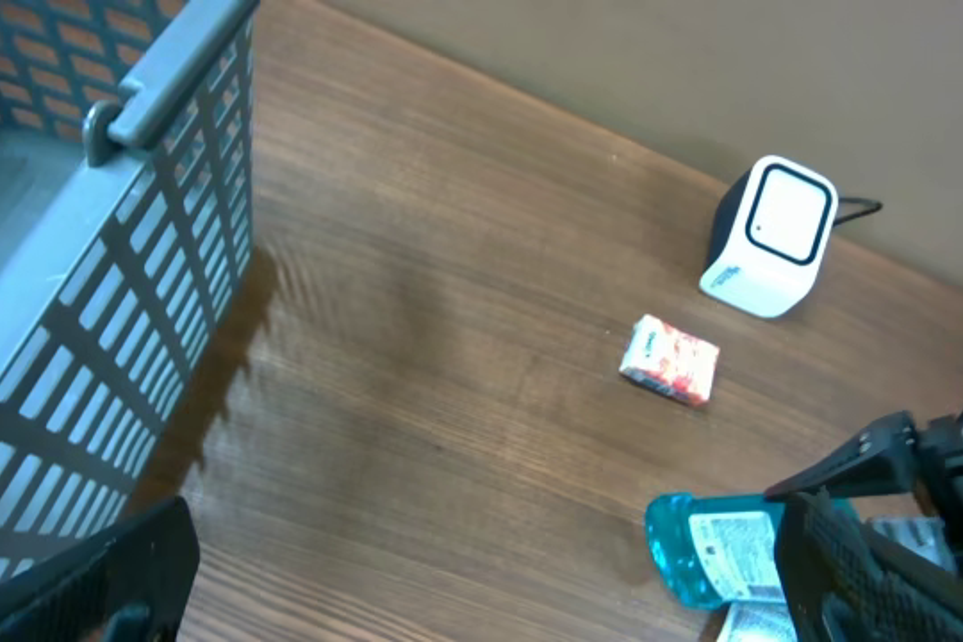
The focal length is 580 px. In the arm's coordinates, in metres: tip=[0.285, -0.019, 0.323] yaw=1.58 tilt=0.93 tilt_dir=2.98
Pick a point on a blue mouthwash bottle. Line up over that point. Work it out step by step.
Blue mouthwash bottle: at (712, 534)
Where the gripper would land: (371, 581)
Error right in the image ~ 0.201 m
Error up in the image ~ 0.027 m
Image right, in the arm's axes = (cos(yaw), sin(yaw)) = (cos(1.58), sin(1.58)) = (-0.009, 1.000)
Image up, in the arm's axes = (-sin(yaw), cos(yaw)) = (-1.000, -0.009)
Move = error right * image right + error up * image up = 0.201 * (-0.009, 1.000) + 0.027 * (-1.000, -0.009) = (-0.029, 0.201) m
New position = tip + move = (0.285, -0.019) + (-0.029, 0.201) = (0.256, 0.182) m
Distance to move = sqrt((-0.029)**2 + 0.201**2) = 0.203 m
Lined up already (within 0.02 m)? 0.203 >= 0.02, so no
